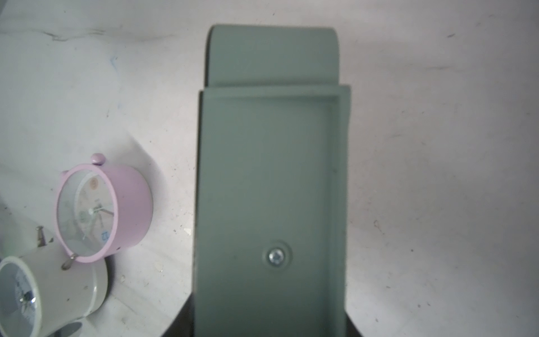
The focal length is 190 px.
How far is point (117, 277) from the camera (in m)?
0.190
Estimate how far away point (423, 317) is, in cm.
12.9
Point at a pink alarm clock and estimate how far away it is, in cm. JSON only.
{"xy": [104, 199], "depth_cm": 17.3}
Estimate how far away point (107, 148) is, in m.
0.205
